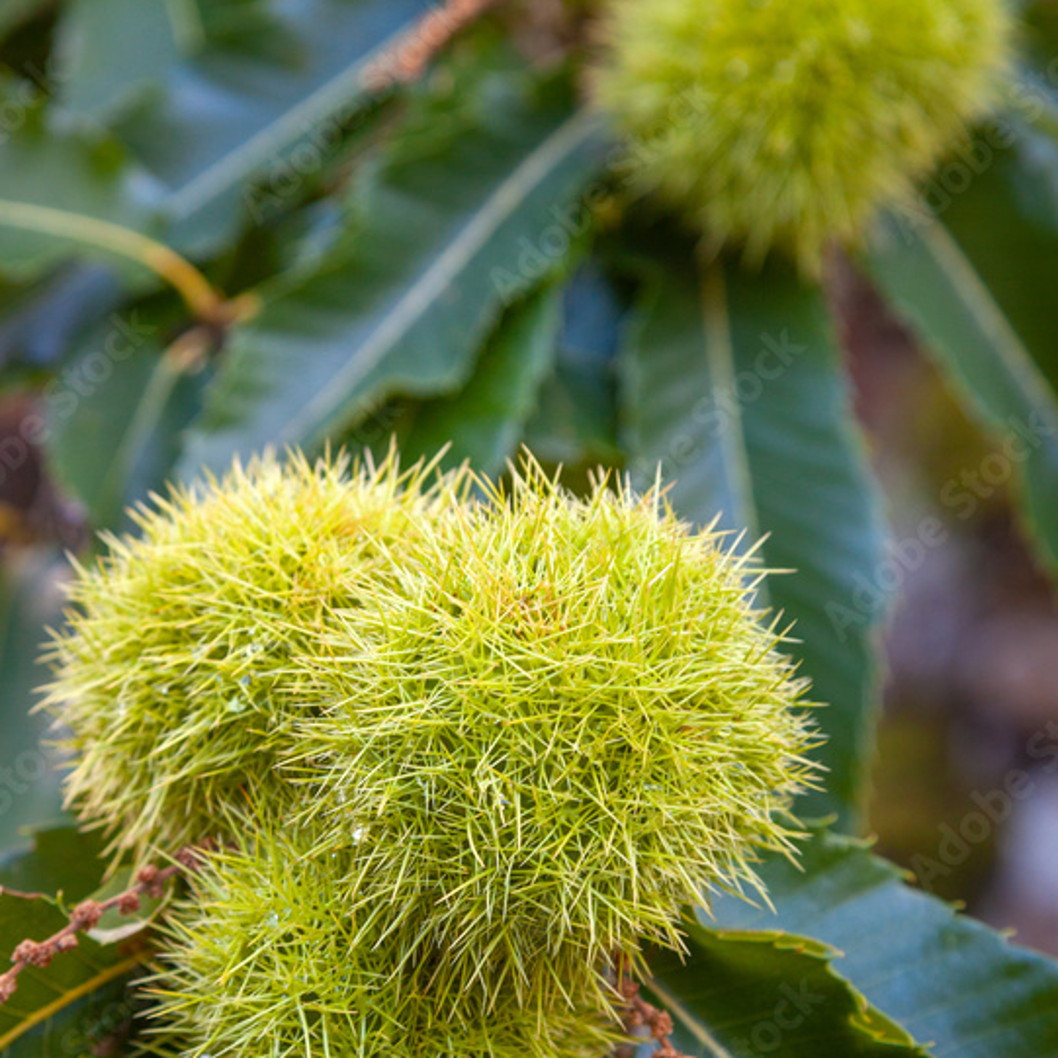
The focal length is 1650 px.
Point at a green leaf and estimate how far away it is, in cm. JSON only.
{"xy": [767, 468], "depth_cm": 28.5}
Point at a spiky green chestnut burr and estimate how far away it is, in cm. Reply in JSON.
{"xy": [552, 730], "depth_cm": 16.7}
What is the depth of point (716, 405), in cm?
29.2
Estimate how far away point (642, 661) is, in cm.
17.1
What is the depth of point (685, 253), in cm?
32.9
